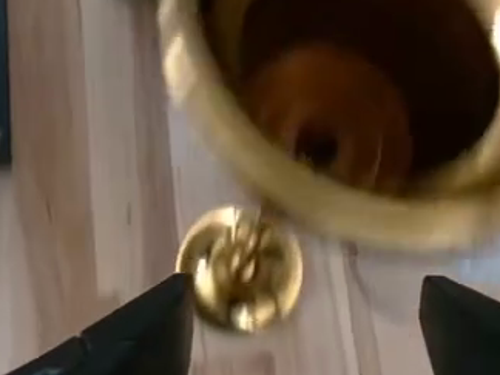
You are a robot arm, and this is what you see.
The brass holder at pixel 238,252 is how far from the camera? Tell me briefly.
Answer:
Along the camera's viewing axis, the brass holder at pixel 238,252 is 32.6 centimeters out.
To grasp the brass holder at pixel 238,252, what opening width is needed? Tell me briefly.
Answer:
The real-world width of the brass holder at pixel 238,252 is close to 8.2 centimeters.
